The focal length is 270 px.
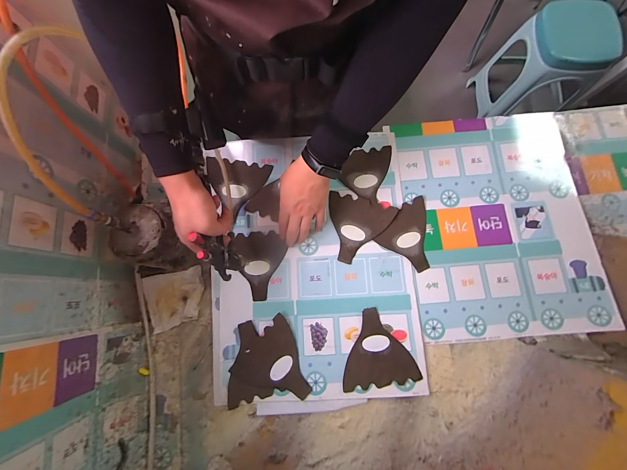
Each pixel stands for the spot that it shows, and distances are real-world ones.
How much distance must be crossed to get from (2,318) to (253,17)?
438 mm

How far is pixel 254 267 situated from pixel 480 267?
0.450 meters

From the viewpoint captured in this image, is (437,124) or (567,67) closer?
(437,124)

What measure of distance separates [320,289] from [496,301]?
34.0 centimetres

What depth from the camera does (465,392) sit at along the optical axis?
0.494 metres

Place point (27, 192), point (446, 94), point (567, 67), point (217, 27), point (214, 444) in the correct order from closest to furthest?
point (217, 27)
point (27, 192)
point (214, 444)
point (567, 67)
point (446, 94)

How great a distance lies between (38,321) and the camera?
0.362 metres

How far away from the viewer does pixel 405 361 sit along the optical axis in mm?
501

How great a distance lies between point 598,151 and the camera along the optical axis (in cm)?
61.5

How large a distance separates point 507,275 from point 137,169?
0.796 m

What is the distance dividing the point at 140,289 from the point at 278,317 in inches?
10.87

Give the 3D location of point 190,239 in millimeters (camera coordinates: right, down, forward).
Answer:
(-172, 7, 382)

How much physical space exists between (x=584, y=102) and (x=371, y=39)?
170.2 cm

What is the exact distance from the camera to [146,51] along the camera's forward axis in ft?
1.030

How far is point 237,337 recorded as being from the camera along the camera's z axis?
1.722 ft

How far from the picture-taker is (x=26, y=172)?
14.49 inches

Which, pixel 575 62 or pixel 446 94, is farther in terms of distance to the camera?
pixel 446 94

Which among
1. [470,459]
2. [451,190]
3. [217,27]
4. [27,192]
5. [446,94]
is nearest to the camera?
[217,27]

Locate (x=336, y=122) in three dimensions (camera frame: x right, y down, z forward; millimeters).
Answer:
(33, -160, 391)

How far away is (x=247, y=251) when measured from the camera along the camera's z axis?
553mm

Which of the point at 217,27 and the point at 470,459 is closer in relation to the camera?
the point at 217,27

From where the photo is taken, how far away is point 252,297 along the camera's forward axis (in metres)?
0.539

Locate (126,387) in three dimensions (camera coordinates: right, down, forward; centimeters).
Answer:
(-33.0, 26.9, 48.5)
